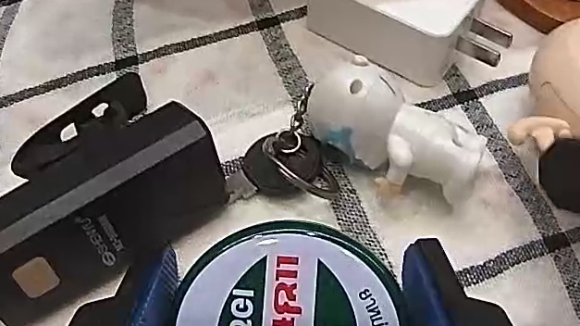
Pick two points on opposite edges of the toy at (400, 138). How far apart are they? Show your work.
Actual span ~ 4.9 cm
Edges: (318, 82), (470, 186)
Span in the image = sqrt((470 - 318)**2 + (186 - 82)**2) = 184 px
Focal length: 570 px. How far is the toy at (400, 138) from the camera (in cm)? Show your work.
Distance from the camera = focal length * actual span / span in the image = 570 * 4.9 / 184 = 15.2 cm
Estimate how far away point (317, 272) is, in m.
0.107
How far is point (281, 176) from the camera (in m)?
0.156
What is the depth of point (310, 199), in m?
0.156
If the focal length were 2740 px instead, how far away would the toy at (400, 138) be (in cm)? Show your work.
Distance from the camera = focal length * actual span / span in the image = 2740 * 4.9 / 184 = 73.0 cm
